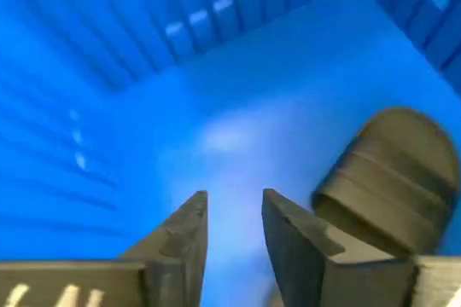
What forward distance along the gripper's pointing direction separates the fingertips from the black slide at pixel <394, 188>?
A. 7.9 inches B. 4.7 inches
B.
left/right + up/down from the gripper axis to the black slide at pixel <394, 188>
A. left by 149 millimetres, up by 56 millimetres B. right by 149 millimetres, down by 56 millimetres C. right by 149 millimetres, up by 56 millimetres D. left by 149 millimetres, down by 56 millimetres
B.
